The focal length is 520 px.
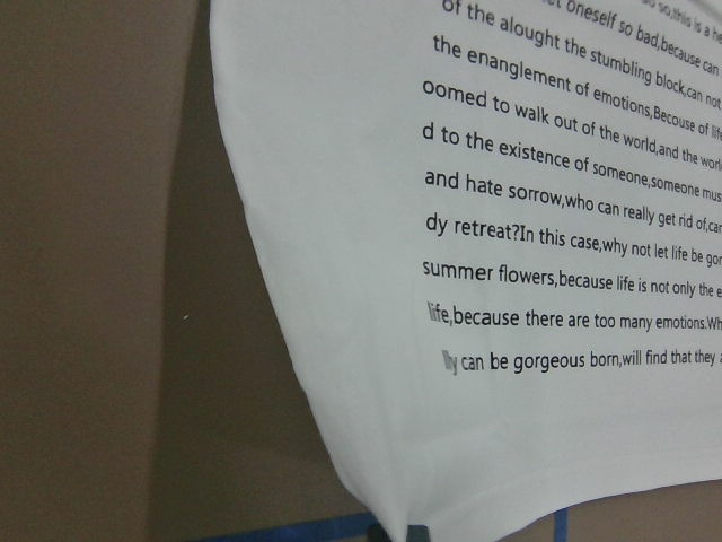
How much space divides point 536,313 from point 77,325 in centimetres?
19.5

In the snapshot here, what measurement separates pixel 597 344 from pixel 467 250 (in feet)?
0.287

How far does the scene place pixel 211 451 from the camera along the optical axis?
0.718ft

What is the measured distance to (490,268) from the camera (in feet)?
0.765

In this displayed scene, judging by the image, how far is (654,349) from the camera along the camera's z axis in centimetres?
27.5

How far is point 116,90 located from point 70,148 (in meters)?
0.029

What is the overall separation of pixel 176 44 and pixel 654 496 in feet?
1.060

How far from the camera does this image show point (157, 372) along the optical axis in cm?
21.2

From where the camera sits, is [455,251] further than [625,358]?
No

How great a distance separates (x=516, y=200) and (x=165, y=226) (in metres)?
0.154

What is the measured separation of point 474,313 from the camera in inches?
9.11

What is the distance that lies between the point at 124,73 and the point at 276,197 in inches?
3.05

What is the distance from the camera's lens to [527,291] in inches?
9.48

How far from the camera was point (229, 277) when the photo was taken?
226 mm

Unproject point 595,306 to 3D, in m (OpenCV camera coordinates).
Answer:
(0.114, 0.016, 0.257)

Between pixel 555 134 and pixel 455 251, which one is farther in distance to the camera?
pixel 555 134

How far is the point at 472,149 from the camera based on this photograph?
0.764 feet

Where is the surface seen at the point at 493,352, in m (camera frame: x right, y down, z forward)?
(0.059, 0.035, 0.235)

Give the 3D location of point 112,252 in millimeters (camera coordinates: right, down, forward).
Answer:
(-99, -9, 207)

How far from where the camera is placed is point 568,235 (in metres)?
0.250
